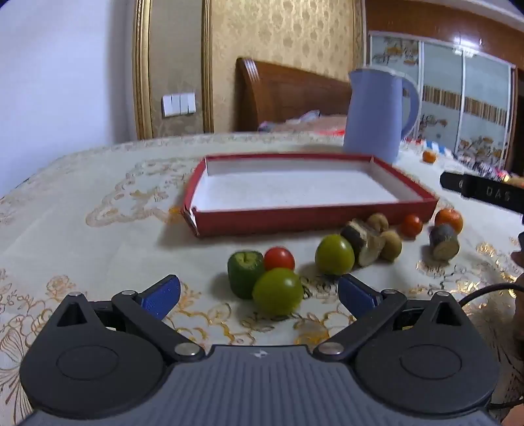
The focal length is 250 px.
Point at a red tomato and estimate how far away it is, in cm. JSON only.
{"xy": [277, 256], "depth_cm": 19.0}
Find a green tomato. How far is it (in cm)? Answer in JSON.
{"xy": [277, 292], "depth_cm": 15.6}
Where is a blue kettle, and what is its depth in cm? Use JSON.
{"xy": [375, 130], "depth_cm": 50.0}
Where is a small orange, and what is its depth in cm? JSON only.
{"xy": [450, 216], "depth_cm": 24.4}
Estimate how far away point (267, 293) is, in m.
0.16
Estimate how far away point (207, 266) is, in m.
0.21
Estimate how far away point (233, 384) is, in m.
0.05
